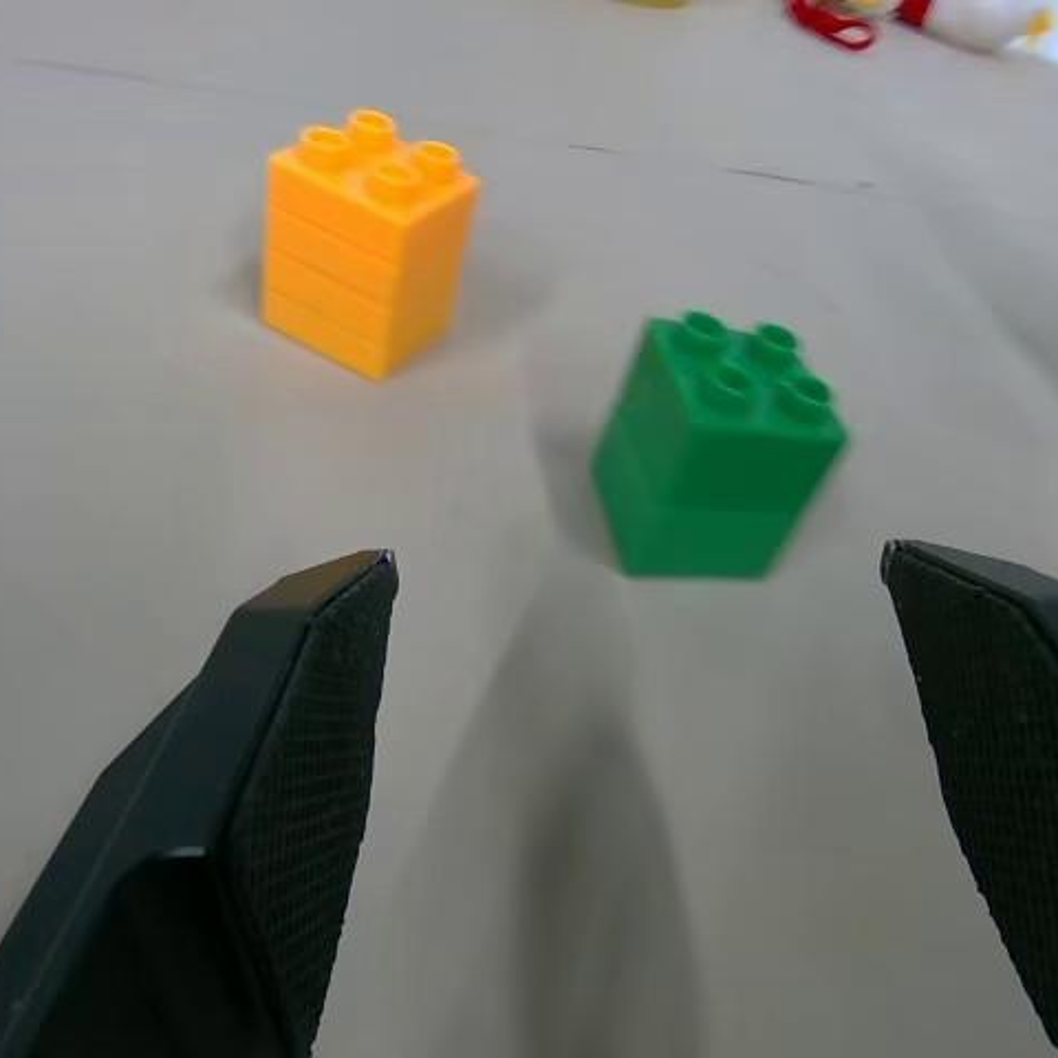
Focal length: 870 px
Query: What's the grasp width for the yellow-orange cube @ x=366, y=245? Roughly is fine.
Result: I'd say 40 millimeters.
Query: width of the green cube @ x=717, y=448? Roughly is fine.
Result: 41 millimeters, roughly.
Query: At what distance from the camera does the green cube @ x=717, y=448 appear? Roughly is fine.
Result: Roughly 144 millimeters from the viewpoint.
Query: Could you estimate how far the yellow-orange cube @ x=366, y=245 is from the camera? Roughly is fine.
Result: Somewhere near 165 millimeters.
